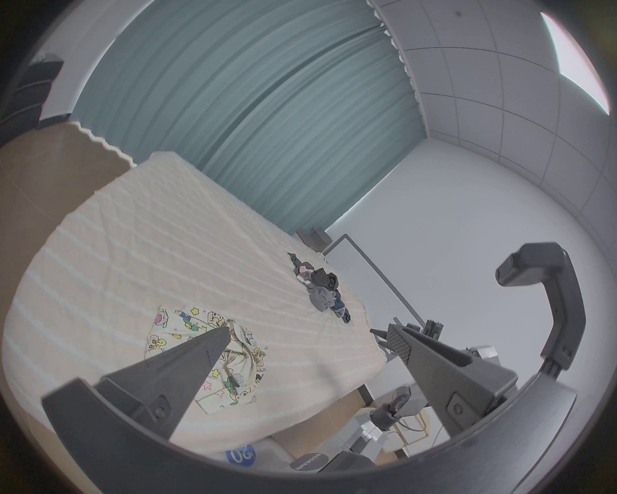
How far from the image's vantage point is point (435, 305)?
48.79 inches

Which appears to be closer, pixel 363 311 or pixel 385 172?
pixel 363 311

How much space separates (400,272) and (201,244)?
1.715 m

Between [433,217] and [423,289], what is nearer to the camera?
[423,289]

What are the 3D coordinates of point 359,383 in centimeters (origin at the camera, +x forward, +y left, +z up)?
(74.1, -28.2, -75.4)

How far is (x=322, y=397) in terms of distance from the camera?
0.480 m

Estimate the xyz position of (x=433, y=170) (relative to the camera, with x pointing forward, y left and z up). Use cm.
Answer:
(178.6, -167.8, 102.6)

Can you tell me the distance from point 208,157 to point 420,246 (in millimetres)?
2264

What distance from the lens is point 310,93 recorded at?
1.233m

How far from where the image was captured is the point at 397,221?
1836mm

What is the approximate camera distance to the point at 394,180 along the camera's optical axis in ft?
6.911

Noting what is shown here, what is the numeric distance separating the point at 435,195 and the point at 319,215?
1504mm

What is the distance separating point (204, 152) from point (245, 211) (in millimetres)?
698

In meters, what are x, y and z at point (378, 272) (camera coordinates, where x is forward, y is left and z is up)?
(1.701, -0.757, -0.270)

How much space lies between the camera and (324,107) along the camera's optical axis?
1362mm

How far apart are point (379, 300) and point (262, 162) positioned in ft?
5.907

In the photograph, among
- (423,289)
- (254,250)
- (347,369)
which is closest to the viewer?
(347,369)

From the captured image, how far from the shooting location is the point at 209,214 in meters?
0.807

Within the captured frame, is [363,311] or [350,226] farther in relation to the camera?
[350,226]

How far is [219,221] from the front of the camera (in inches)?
33.23

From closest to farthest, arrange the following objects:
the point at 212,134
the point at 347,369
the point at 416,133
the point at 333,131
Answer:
the point at 347,369 < the point at 212,134 < the point at 333,131 < the point at 416,133

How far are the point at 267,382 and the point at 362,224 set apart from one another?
203.9cm

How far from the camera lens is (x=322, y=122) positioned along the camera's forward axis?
145.5 centimetres
